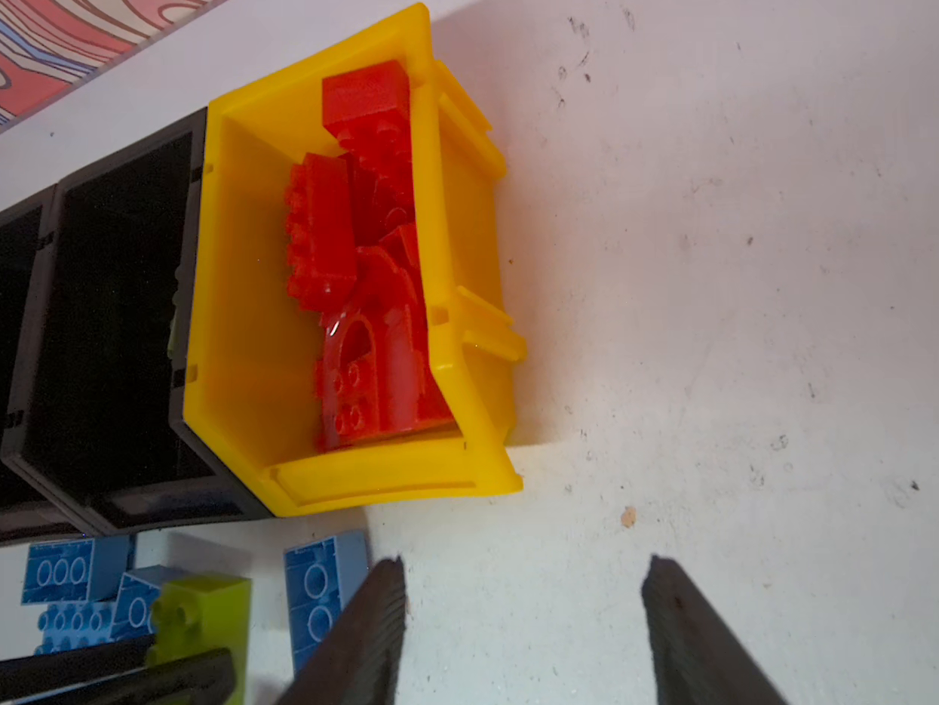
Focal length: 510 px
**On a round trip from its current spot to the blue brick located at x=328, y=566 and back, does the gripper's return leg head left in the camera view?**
No.

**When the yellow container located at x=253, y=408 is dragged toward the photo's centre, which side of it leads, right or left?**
Right.

